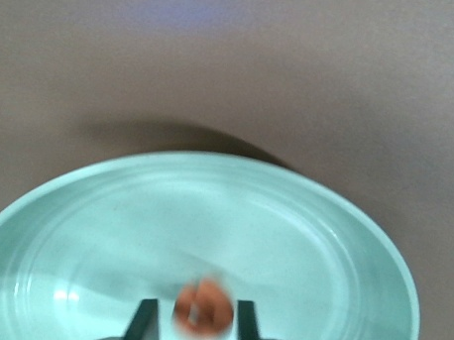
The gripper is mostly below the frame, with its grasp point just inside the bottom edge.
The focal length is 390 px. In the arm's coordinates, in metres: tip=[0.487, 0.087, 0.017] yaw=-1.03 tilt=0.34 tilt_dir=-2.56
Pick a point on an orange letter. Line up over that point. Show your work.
Orange letter: pixel (203, 312)
Where the gripper would land: (199, 323)
Offset right in the picture ≈ 0.002 m
Offset up in the picture ≈ 0.011 m
Picture right, in the arm's axes = (cos(yaw), sin(yaw)) = (cos(-1.03), sin(-1.03)) = (0.515, -0.857)
Picture up, in the arm's axes = (-sin(yaw), cos(yaw)) = (0.857, 0.515)
Move = offset right * picture right + offset up * picture up = 0.002 * (0.515, -0.857) + 0.011 * (0.857, 0.515) = (0.010, 0.004) m
New position = tip + move = (0.487, 0.087) + (0.010, 0.004) = (0.497, 0.091) m
Length of the move = sqrt(0.010^2 + 0.004^2) = 0.011 m
Already lined up (within 0.02 m)? 0.011 < 0.02, so yes
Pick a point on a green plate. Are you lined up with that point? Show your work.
Green plate: pixel (54, 242)
Where the gripper would land: (199, 323)
Offset right in the picture ≈ -0.059 m
Offset up in the picture ≈ 0.036 m
Picture right, in the arm's axes = (cos(yaw), sin(yaw)) = (cos(-1.03), sin(-1.03)) = (0.515, -0.857)
Picture up, in the arm's axes = (-sin(yaw), cos(yaw)) = (0.857, 0.515)
Move = offset right * picture right + offset up * picture up = -0.059 * (0.515, -0.857) + 0.036 * (0.857, 0.515) = (0.000, 0.069) m
New position = tip + move = (0.487, 0.087) + (0.000, 0.069) = (0.487, 0.156) m
Length of the move = sqrt(0.000^2 + 0.069^2) = 0.069 m
Lined up (within 0.02 m)? 0.069 >= 0.02, so no
